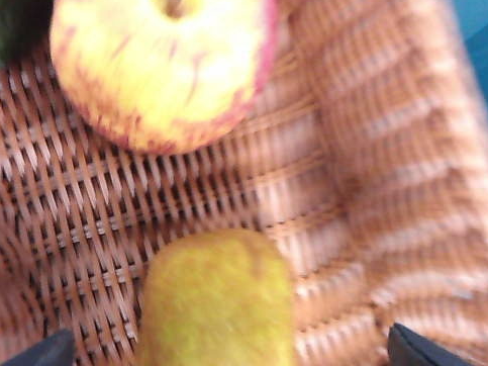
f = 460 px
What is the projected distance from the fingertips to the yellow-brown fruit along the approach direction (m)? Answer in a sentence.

Along the gripper's pointing direction, the yellow-brown fruit lies ahead of the fingertips by 0.012 meters.

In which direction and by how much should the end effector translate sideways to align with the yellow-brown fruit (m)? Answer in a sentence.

Centering the tool tip on the yellow-brown fruit calls for a sideways translation of 0.006 meters left.

